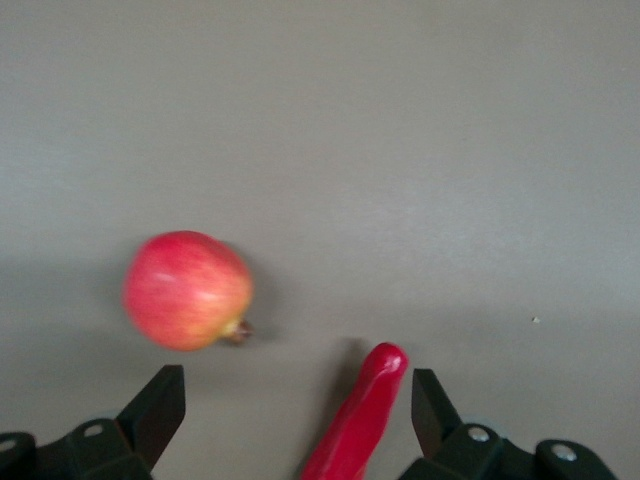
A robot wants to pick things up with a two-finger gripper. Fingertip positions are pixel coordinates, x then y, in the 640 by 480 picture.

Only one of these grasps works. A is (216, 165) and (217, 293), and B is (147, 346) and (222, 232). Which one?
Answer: B

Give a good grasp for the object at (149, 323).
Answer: [[185, 220], [200, 359]]

